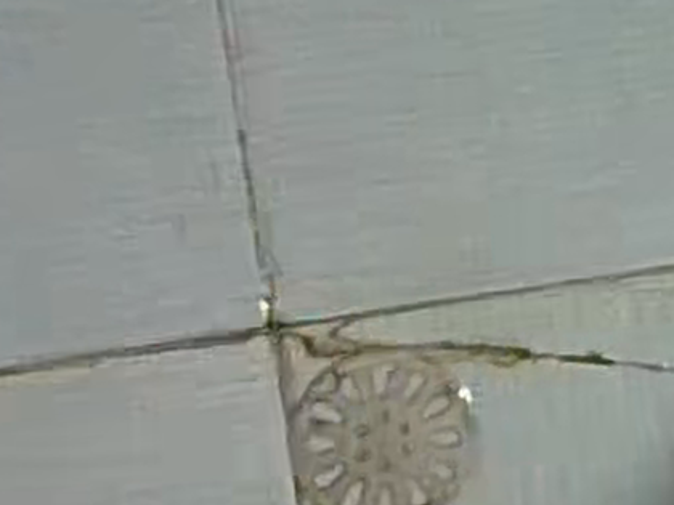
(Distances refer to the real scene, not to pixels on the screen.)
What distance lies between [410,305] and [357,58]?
110 mm

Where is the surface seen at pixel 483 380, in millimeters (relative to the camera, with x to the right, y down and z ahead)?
(64, 56, 552)

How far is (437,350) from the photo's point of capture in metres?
0.55

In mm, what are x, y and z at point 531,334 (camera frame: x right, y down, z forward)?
(86, 36, 561)

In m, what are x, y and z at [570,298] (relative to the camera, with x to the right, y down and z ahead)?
(0.105, 0.021, 0.566)

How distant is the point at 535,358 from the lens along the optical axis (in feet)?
1.82

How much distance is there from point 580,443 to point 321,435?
0.11 metres

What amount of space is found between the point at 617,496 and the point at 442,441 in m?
0.08

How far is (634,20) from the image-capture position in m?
0.58

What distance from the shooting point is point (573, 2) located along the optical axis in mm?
579

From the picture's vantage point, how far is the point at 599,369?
0.56 metres

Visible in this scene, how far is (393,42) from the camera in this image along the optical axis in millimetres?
564

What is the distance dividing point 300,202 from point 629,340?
15.7cm

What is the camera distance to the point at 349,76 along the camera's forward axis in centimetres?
55.7

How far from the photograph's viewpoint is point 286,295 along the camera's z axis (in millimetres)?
543

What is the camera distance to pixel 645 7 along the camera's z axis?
22.84 inches

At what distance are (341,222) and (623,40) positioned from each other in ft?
0.52

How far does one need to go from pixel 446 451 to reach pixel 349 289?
0.08 m
